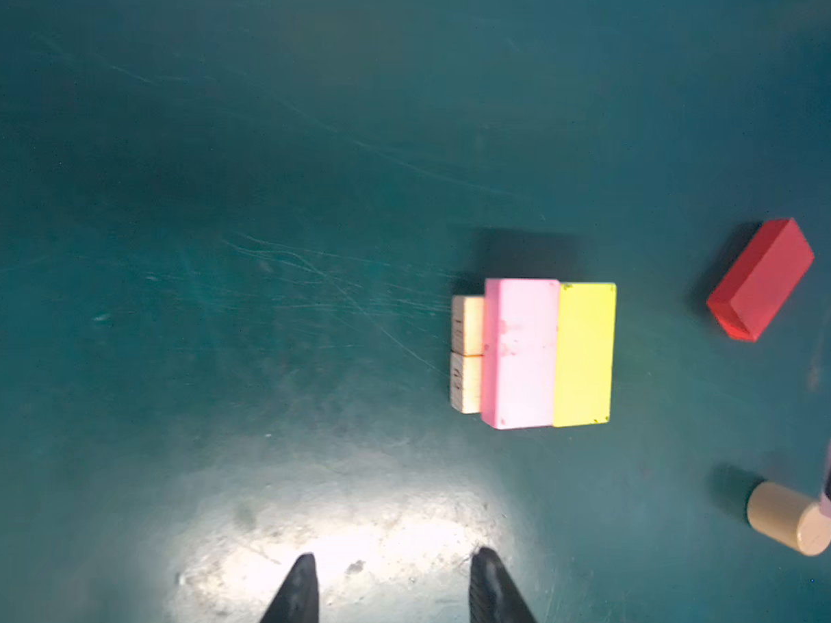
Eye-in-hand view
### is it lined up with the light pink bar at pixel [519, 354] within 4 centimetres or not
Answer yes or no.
no

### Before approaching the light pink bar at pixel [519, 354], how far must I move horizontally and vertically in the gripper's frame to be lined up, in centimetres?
5.5 centimetres to the right, then 2.0 centimetres down

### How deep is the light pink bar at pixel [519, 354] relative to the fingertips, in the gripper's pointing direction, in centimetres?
about 10.3 centimetres

